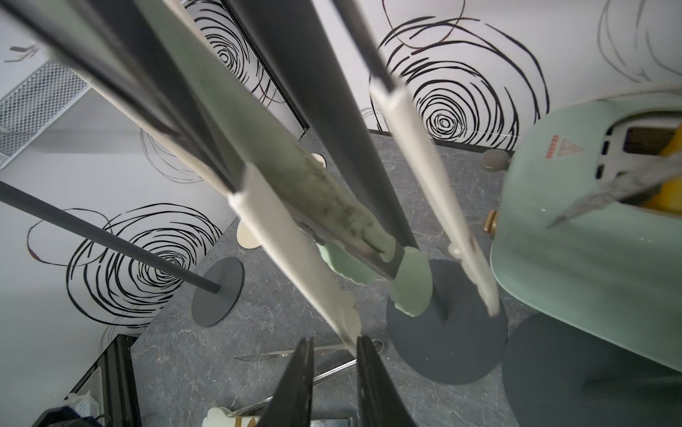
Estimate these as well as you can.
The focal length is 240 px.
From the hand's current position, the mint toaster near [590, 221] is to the right.
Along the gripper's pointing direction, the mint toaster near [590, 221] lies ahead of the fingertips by 7.5 cm.
